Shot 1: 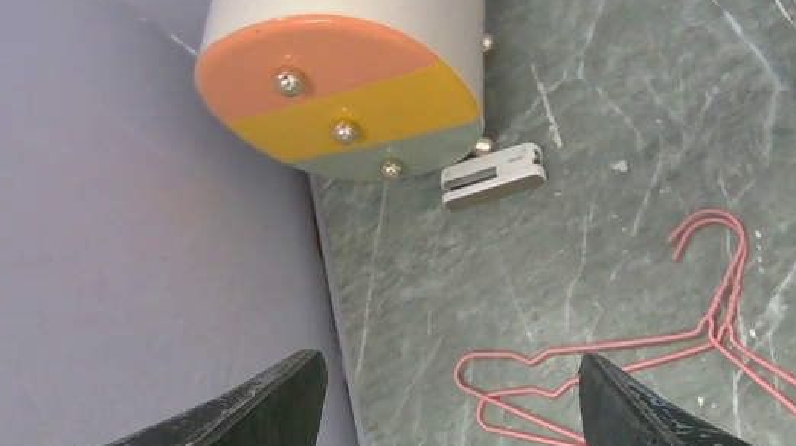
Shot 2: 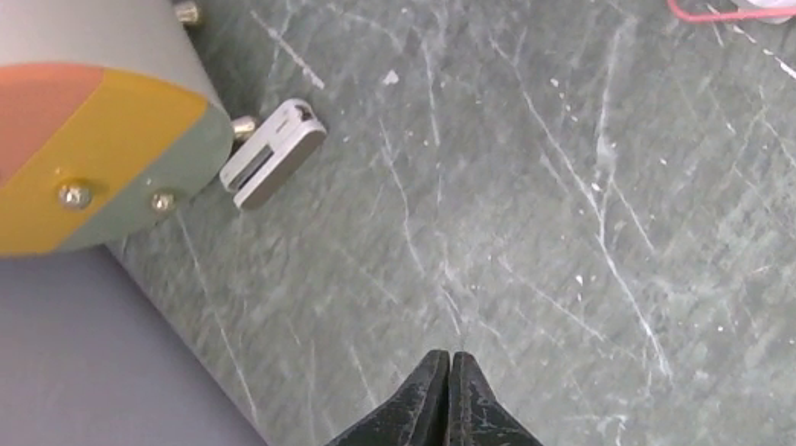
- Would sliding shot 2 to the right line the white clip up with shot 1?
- Yes
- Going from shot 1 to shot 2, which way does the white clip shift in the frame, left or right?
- Left
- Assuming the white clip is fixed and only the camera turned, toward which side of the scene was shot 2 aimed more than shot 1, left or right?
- Right
